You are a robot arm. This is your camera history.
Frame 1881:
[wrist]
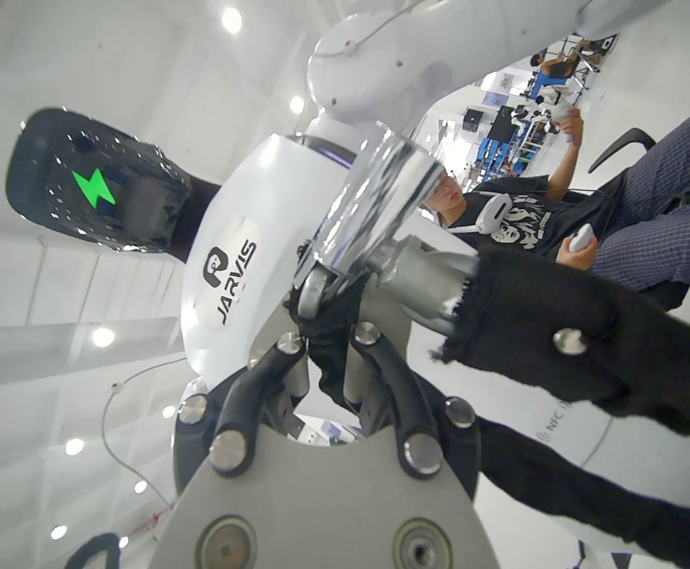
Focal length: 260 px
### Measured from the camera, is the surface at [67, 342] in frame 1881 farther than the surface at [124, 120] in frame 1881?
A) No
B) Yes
B) Yes

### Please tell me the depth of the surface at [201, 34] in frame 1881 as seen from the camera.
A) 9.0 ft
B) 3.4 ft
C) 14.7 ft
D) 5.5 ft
A) 9.0 ft

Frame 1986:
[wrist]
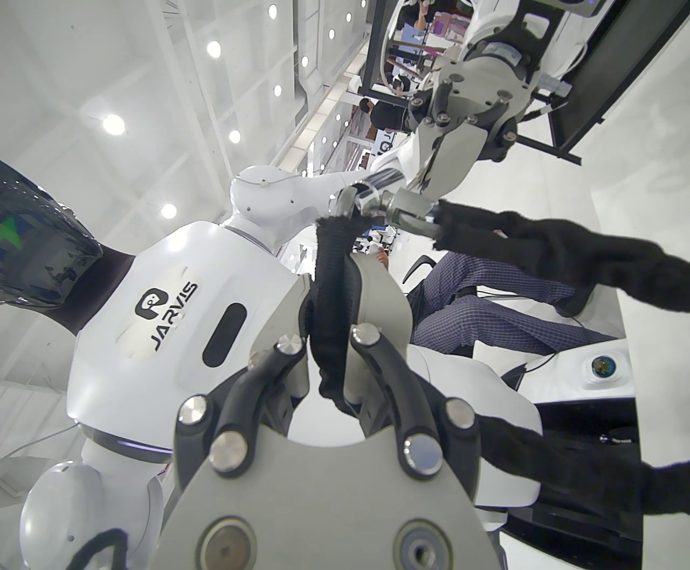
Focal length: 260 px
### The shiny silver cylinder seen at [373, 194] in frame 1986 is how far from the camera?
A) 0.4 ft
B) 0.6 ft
A) 0.4 ft

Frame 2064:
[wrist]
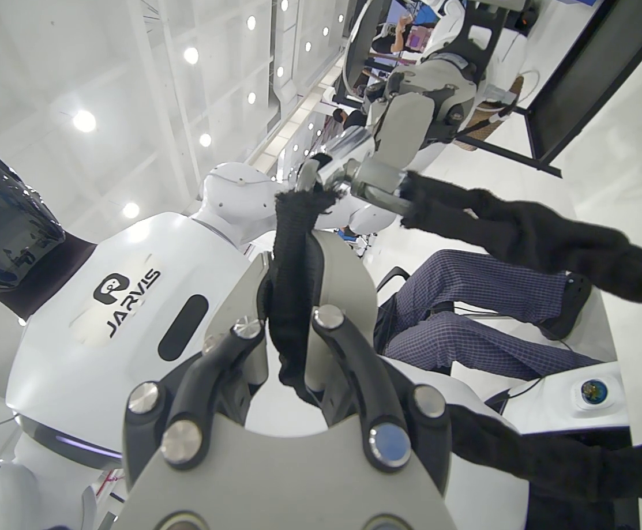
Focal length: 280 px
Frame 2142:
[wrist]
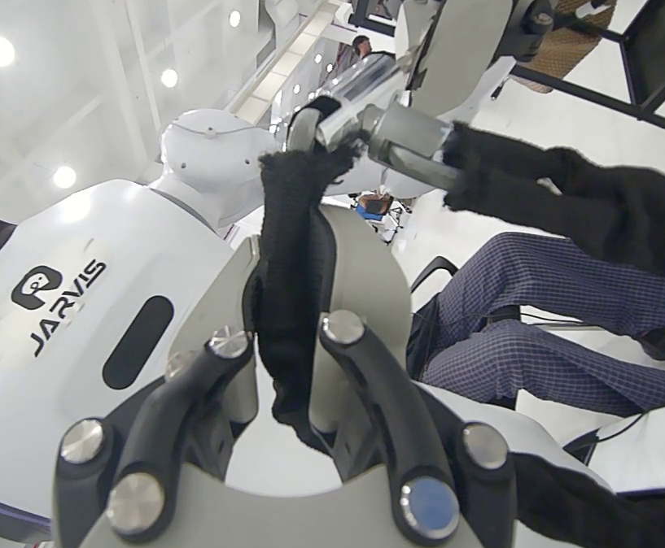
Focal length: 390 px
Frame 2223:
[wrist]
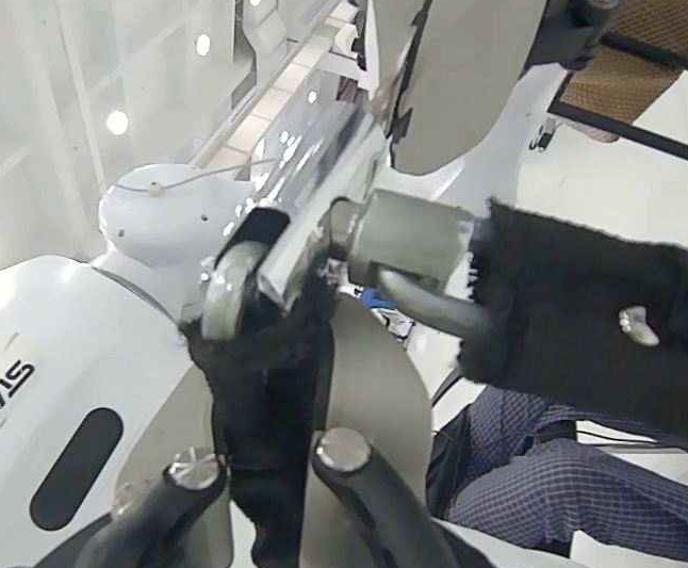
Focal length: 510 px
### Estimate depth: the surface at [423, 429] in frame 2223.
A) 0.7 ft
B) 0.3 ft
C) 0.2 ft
B) 0.3 ft

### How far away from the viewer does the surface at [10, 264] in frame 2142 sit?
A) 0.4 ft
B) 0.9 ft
B) 0.9 ft

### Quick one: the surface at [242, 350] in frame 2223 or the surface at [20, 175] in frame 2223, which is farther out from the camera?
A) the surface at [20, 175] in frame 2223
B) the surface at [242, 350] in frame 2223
A) the surface at [20, 175] in frame 2223

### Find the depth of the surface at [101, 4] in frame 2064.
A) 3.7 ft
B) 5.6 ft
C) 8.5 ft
C) 8.5 ft

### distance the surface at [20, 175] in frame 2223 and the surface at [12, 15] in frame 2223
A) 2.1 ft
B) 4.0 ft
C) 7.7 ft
B) 4.0 ft

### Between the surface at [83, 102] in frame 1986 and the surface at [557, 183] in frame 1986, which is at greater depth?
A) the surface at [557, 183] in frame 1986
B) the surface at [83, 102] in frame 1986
B) the surface at [83, 102] in frame 1986

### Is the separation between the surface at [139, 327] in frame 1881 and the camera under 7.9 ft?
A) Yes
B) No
B) No

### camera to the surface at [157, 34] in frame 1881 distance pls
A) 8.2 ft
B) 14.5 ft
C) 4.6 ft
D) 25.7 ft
A) 8.2 ft

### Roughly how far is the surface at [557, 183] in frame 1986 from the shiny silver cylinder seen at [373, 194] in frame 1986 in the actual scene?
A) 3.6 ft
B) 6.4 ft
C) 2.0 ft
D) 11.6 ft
B) 6.4 ft

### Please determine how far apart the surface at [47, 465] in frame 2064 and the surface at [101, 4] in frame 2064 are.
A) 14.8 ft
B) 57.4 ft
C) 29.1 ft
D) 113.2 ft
A) 14.8 ft

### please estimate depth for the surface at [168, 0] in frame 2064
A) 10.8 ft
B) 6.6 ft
A) 10.8 ft

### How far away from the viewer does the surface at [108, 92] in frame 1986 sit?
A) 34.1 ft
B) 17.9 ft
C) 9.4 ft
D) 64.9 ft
C) 9.4 ft

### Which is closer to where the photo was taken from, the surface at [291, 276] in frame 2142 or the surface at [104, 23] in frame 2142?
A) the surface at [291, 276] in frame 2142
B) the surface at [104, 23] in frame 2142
A) the surface at [291, 276] in frame 2142

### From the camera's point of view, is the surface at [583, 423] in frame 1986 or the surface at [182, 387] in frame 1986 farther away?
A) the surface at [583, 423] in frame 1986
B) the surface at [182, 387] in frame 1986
A) the surface at [583, 423] in frame 1986

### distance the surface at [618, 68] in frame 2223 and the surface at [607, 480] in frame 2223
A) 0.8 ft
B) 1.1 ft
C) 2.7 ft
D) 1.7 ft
C) 2.7 ft

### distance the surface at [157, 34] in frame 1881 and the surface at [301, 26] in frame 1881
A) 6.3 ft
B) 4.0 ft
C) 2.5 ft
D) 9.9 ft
A) 6.3 ft

